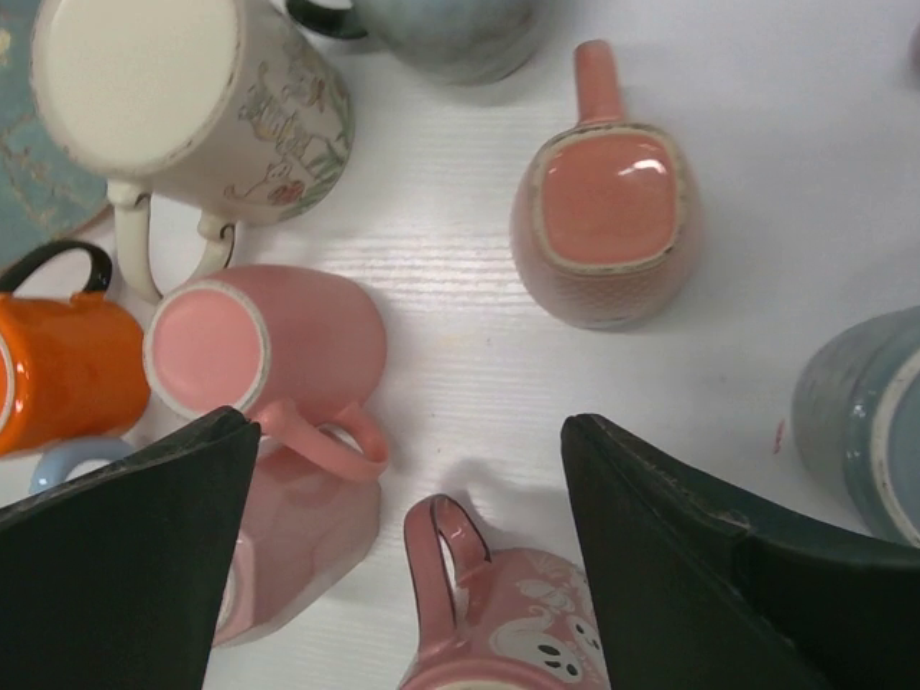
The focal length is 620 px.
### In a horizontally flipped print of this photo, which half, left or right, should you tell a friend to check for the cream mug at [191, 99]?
right

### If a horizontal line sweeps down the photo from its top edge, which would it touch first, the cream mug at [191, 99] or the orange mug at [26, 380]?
the cream mug

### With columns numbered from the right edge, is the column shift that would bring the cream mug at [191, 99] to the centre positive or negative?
negative

